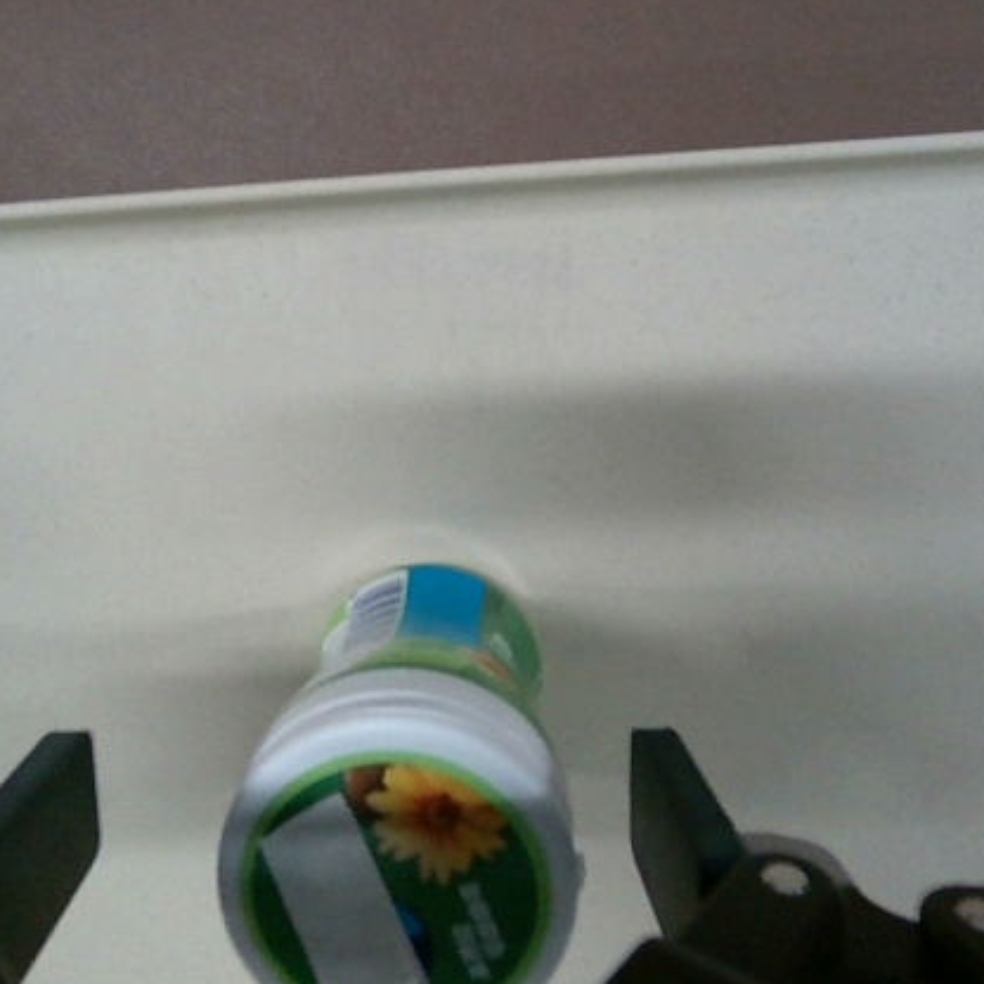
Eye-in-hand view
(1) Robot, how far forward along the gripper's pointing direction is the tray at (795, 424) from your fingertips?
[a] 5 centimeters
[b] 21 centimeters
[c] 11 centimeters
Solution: a
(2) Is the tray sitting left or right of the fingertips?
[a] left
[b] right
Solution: b
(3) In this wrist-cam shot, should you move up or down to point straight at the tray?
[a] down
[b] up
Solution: b
